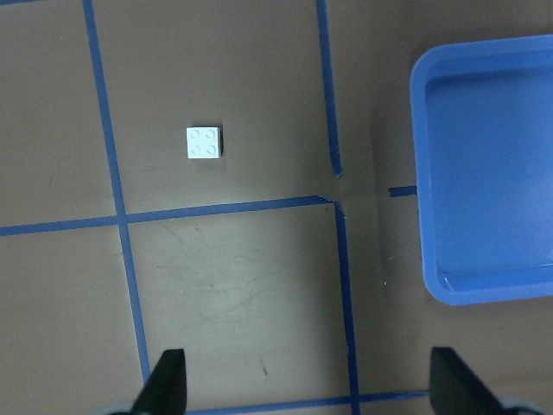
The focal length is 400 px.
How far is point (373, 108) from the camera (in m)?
0.453
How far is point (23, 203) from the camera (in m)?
0.483
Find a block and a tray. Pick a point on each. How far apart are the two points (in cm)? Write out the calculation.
Block: at (205, 143), depth ≈ 46.3 cm
Tray: at (484, 165), depth ≈ 45.6 cm
Gap in the image plane ≈ 32.1 cm
Depth gap = 46.3 − 45.6 = 0.7 cm
Distance = √(gap in the image plane² + depth gap²) = √(32.1² + 0.7²) = 32.1 cm
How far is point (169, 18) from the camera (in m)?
0.451
